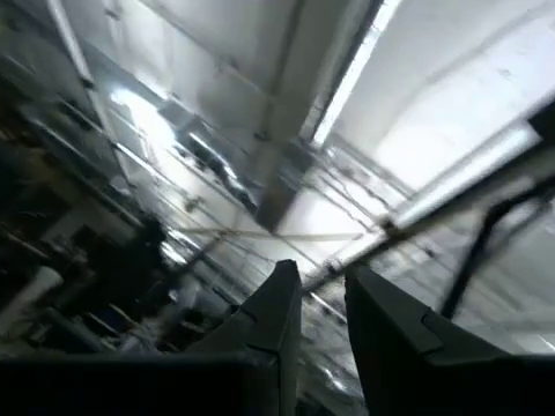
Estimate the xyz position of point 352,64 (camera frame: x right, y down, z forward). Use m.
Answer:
(0.349, -0.673, 1.743)

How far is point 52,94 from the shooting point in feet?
12.213

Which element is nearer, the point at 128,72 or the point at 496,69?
the point at 496,69

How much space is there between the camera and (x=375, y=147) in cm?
201.9

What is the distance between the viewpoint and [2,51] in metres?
3.685

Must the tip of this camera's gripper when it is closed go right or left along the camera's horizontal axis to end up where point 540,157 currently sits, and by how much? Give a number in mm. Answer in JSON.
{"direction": "right", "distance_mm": 839}

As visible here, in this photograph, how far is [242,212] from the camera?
10.774ft

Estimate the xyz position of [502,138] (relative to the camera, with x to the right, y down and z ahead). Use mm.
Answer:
(973, -302, 1579)

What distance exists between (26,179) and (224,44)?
10.101 ft

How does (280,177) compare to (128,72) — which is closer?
(280,177)

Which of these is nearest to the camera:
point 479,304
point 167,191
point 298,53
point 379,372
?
point 379,372

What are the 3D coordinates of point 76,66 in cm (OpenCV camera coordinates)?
(-167.0, -117.9, 316.3)

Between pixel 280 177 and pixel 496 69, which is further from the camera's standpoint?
pixel 280 177

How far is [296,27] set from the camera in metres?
1.827

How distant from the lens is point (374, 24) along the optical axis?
1.568 meters

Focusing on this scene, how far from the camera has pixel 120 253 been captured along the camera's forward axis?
1.286 meters

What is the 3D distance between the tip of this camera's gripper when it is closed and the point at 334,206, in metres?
2.474

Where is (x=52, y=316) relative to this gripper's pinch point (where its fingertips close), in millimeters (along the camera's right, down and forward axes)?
(-660, 291, 978)

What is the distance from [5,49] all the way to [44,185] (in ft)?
4.447

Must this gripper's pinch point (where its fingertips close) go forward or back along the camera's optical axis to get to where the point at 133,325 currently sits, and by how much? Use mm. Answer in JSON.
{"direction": "forward", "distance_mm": 1068}

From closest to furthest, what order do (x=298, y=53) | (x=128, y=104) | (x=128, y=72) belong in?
(x=298, y=53), (x=128, y=72), (x=128, y=104)

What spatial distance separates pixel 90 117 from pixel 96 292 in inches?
113.42

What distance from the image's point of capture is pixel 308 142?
2.302m

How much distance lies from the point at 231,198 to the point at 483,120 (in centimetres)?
212.1

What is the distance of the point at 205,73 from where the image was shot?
7.864 ft

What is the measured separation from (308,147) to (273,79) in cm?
45.9

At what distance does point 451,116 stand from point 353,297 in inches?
70.49
